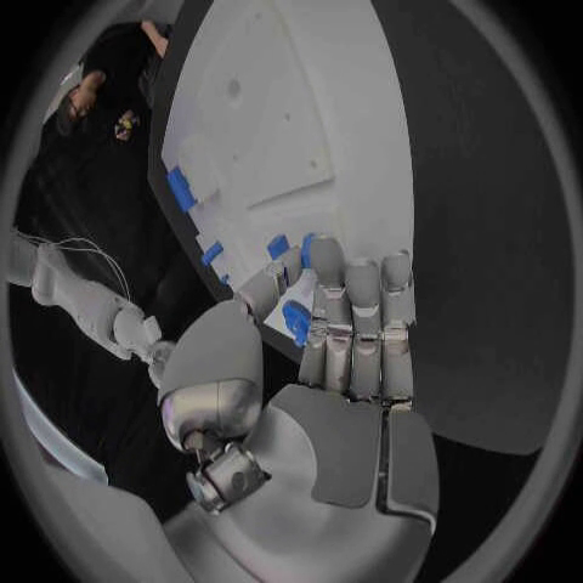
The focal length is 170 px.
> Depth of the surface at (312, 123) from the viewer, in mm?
Looks like 80 mm.
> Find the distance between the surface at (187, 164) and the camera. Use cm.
The camera is 17.7 cm from the surface at (187, 164).
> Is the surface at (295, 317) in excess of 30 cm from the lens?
nope
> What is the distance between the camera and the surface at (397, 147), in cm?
Roughly 6.8 cm from the viewpoint.
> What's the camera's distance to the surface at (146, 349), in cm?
29.1 cm from the camera.
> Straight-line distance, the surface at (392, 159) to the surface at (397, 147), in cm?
I'd say 0.7 cm.
